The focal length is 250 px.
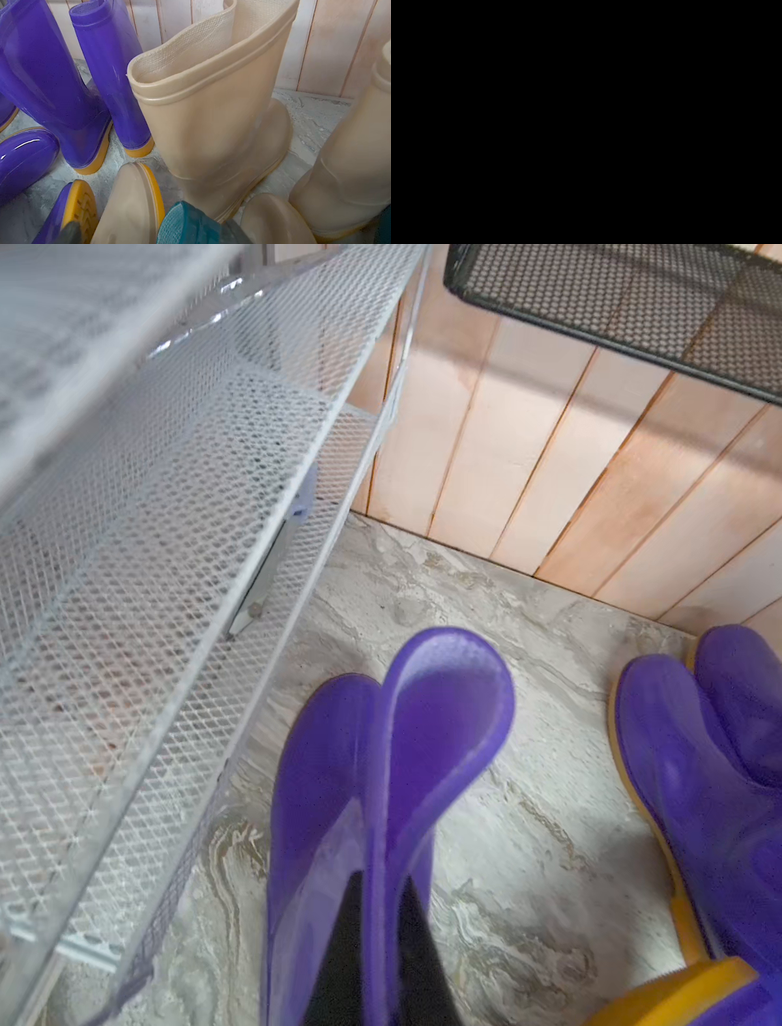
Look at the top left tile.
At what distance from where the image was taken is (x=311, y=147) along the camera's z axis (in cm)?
44.4

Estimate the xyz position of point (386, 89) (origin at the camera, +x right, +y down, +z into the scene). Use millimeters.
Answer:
(104, -18, 159)

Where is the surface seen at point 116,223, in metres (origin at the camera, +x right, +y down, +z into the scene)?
(-0.096, 0.110, 0.296)

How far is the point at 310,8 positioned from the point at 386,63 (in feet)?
1.108

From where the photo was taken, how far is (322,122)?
1.560 ft

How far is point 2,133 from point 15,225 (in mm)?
234

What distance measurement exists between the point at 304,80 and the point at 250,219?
1.035 ft

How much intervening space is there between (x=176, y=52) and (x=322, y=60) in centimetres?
39.5

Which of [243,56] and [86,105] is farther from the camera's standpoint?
[86,105]

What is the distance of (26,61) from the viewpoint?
28.1 cm

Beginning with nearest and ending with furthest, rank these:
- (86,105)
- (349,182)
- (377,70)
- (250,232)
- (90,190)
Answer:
(377,70), (349,182), (250,232), (90,190), (86,105)

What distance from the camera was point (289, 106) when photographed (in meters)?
0.506

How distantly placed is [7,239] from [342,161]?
46.3 cm

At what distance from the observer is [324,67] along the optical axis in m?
0.504

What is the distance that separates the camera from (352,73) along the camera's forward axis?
0.495m

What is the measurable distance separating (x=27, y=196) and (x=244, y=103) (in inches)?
16.43

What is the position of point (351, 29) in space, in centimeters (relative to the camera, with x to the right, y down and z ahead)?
(24.8, -14.4, 44.3)

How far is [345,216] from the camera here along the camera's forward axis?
1.014 ft

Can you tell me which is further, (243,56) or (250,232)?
(250,232)

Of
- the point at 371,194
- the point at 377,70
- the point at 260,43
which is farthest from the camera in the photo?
the point at 371,194

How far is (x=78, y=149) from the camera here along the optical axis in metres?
0.396

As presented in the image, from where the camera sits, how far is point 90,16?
236 mm

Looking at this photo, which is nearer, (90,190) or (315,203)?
(315,203)
